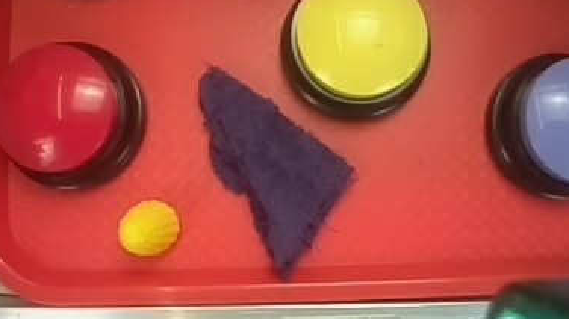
Suppose the right side of the image were blacked out. Would the toy at column 147, row 227 be hidden?
1: yes 2: no
Answer: 2
Seen from the camera, in which direction would pushing the toy at column 147, row 227 sideways never bring it nearer to the red button at column 61, row 111: right or left?
1: left 2: right
Answer: 2
